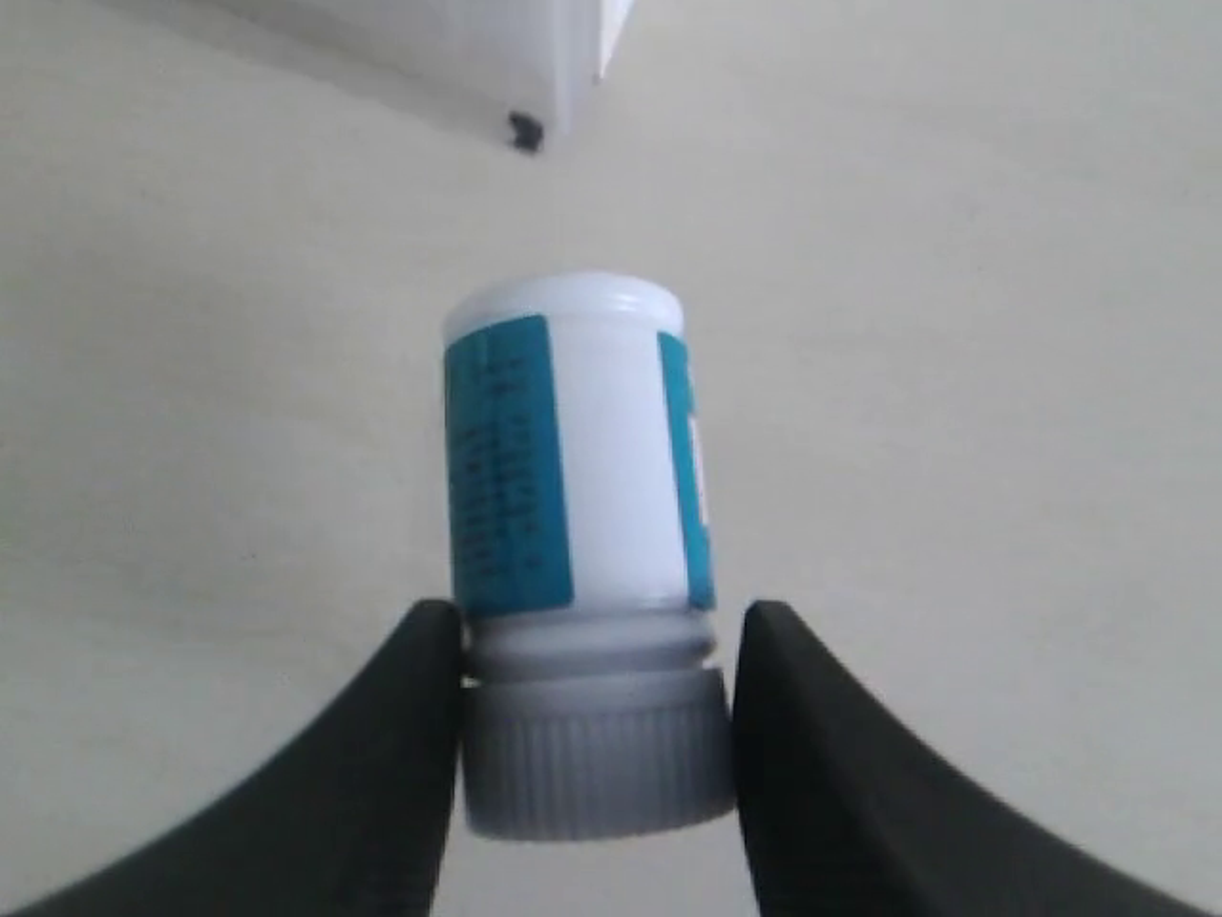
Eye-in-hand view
If you measured the bottle at column 596, row 734 with a tape, what would you get along its longest side? I need it in centimetres. Just the number. 6.4
Could you tell me the width of the bottle at column 596, row 734? I need it in centimetres. Just the number. 3.1
the depth at the bottle at column 596, row 734? I need it in centimetres. Just the number. 10.0
